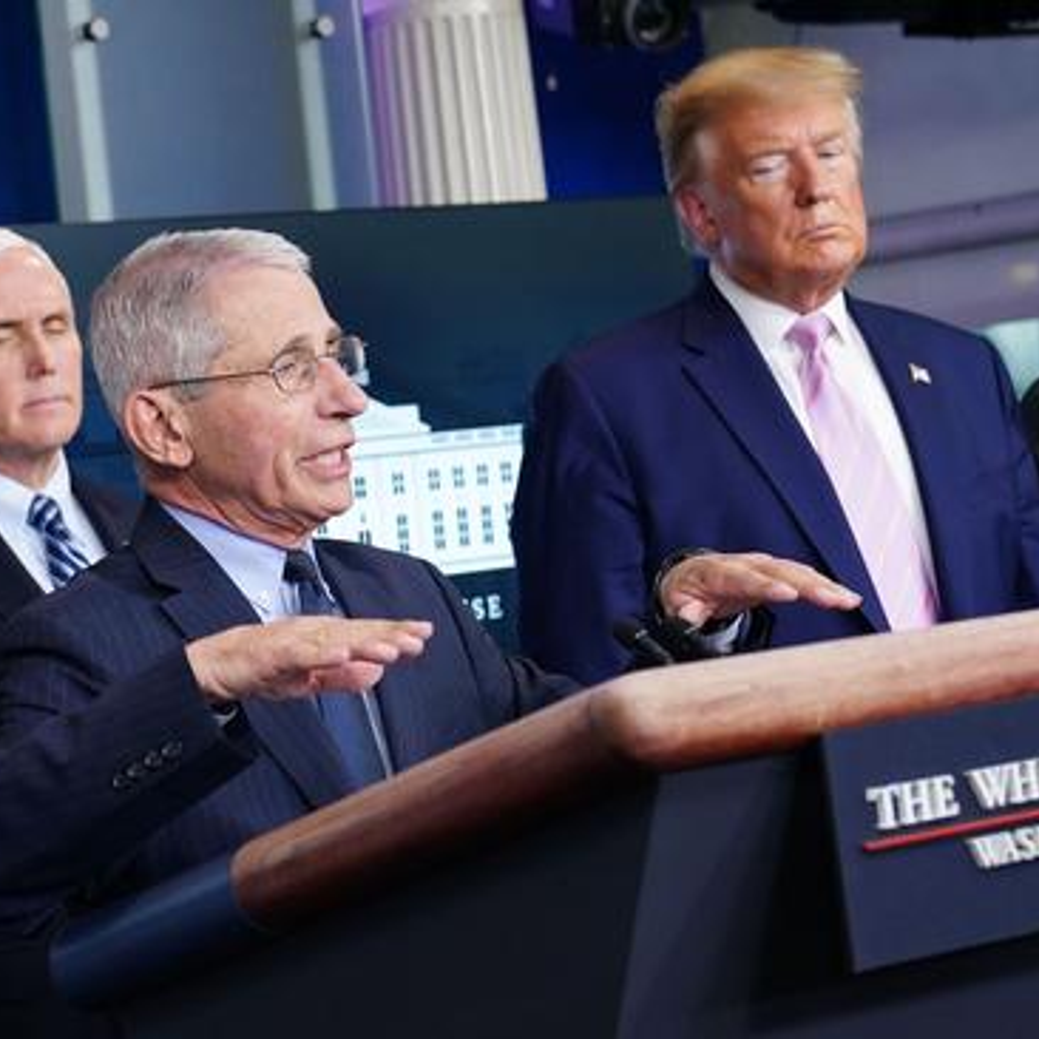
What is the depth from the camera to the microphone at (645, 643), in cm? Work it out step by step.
Opposite edges: (619, 620), (662, 666)
Physical size across the view ≈ 3.9 cm
Apparent size = √((662 - 619)² + (666 - 620)²) = 63 px
Focal length ≈ 2840 px
Distance from the camera = focal length · physical size / apparent size = 2840 · 3.9 / 63 = 175.8 cm
